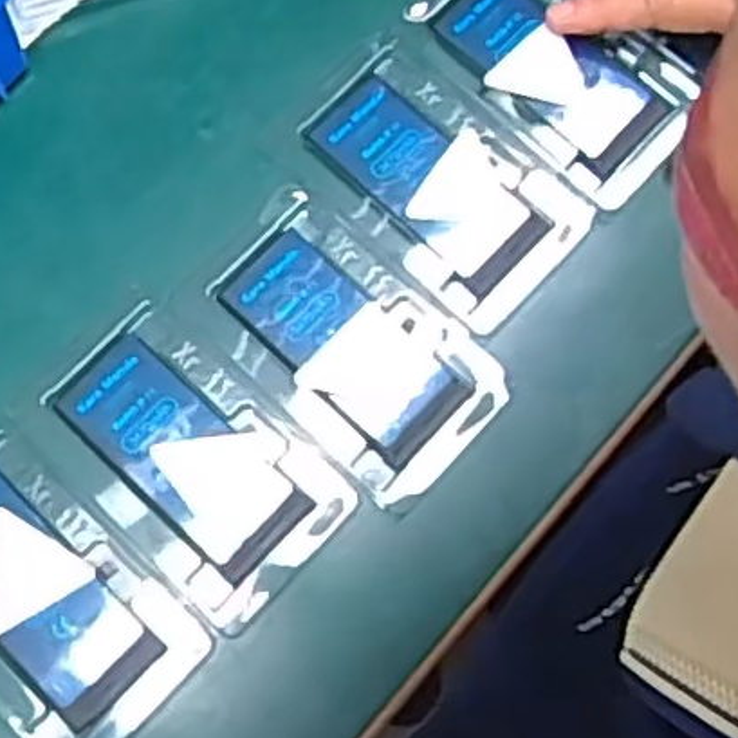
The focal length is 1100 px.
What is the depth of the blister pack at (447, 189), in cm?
46.8
